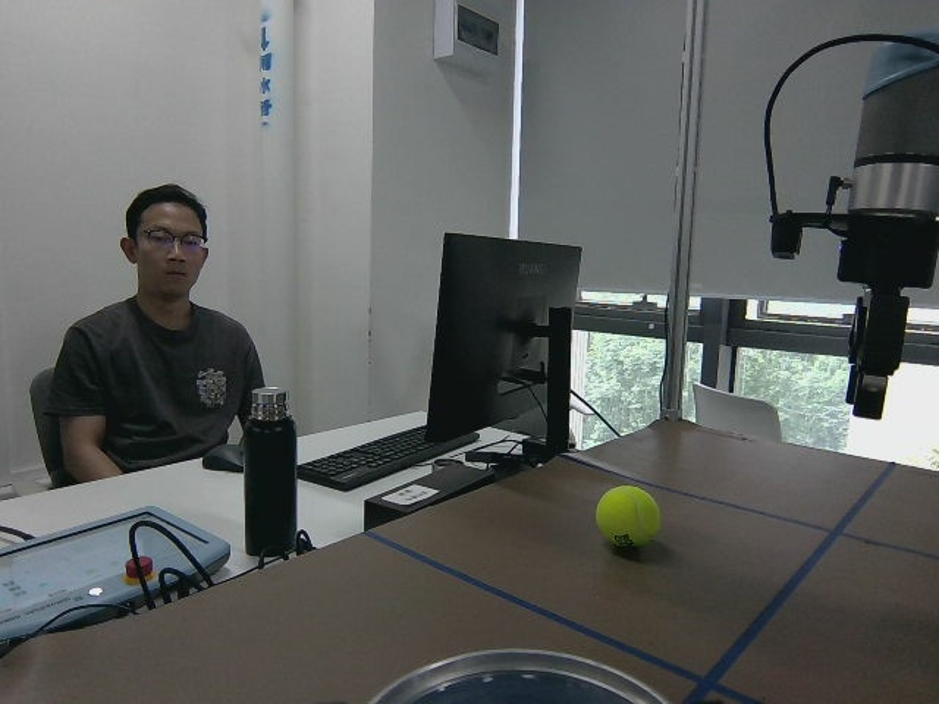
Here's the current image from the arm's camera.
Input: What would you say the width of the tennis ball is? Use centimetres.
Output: 6.8 centimetres
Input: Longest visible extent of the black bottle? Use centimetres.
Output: 22.8 centimetres
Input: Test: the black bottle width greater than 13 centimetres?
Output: no
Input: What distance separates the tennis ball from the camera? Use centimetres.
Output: 73.6 centimetres
